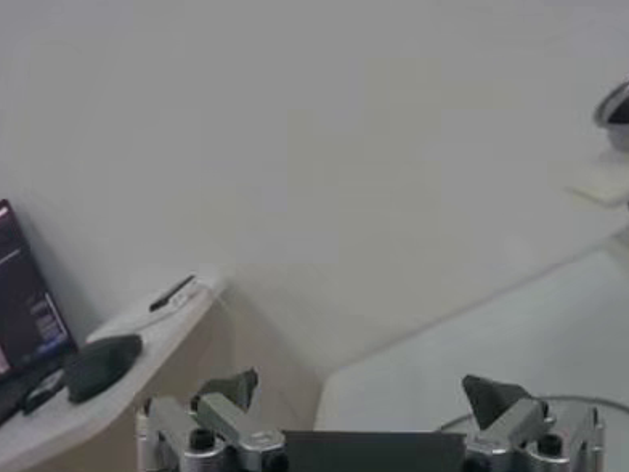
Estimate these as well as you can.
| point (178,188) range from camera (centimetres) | 74.5 |
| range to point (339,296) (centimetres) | 74.8 |
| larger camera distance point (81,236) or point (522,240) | point (81,236) |
